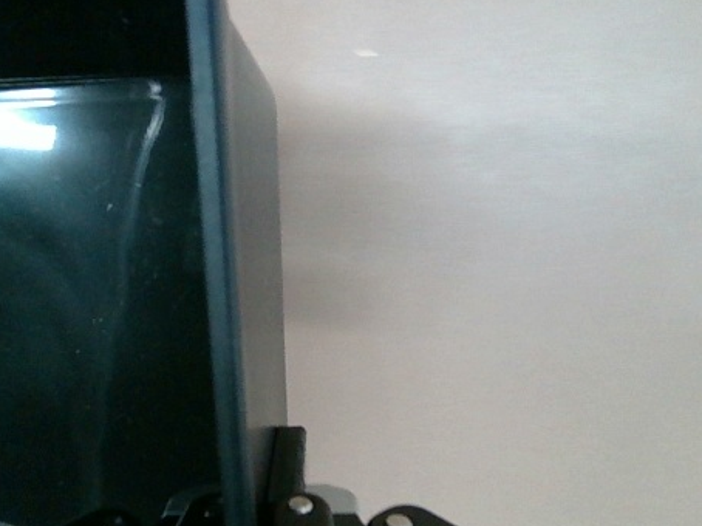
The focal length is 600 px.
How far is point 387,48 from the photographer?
0.296 m

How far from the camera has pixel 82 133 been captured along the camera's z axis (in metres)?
0.193

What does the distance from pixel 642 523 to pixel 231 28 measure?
37.0 centimetres

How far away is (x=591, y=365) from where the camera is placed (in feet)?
1.093

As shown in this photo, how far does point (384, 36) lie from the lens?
295mm

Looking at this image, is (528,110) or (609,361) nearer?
(528,110)

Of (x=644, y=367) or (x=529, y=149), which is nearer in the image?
(x=529, y=149)

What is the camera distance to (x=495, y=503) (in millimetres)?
353

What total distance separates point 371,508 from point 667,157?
0.820 ft

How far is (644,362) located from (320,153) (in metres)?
0.206

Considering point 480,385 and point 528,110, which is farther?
point 480,385

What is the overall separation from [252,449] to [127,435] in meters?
0.126

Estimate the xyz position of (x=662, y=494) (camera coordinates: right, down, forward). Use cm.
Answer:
(17.4, 12.9, 35.0)

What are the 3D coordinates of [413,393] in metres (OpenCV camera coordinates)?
(0.034, 0.072, 0.339)

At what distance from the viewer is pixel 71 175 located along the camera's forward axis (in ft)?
0.644

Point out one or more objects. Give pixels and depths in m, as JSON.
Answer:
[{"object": "box wall", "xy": [209, 175], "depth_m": 0.081}]

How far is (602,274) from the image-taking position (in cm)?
32.1

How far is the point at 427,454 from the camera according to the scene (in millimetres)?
347
